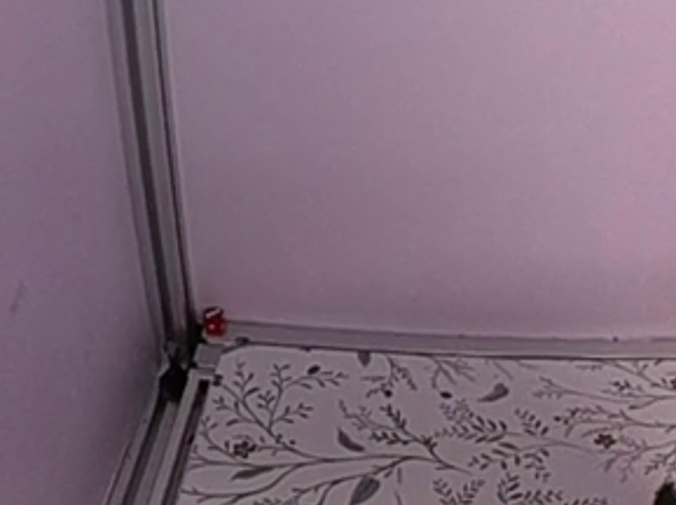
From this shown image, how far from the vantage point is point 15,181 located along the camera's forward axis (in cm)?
39.9

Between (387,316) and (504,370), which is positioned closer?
(504,370)

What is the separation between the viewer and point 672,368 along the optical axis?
0.61 m

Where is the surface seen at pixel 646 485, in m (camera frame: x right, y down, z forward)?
(0.215, 0.168, 0.521)

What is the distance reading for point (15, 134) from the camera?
15.48 inches

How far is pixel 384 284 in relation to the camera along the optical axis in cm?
64.3

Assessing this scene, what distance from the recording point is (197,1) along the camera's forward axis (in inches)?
20.34

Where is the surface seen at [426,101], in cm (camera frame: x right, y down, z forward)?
(6.2, -10.4, 54.7)

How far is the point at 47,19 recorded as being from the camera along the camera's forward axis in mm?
413

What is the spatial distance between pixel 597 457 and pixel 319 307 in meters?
0.26

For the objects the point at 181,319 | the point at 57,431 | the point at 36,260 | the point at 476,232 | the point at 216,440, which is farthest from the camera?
the point at 181,319

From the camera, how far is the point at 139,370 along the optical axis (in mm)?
625

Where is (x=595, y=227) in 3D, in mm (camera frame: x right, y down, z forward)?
(198, -16, 595)

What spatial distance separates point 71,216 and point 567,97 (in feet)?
1.12

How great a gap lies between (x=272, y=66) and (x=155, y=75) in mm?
82

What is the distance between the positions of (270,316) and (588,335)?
27.1 centimetres

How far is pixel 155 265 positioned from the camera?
24.59 inches

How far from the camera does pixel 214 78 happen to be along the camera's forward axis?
550 mm

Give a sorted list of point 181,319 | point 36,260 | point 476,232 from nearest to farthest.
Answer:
1. point 36,260
2. point 476,232
3. point 181,319

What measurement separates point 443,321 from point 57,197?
0.34m

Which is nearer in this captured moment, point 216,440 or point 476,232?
point 216,440

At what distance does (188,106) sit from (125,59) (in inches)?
2.50

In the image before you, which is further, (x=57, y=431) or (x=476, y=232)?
(x=476, y=232)
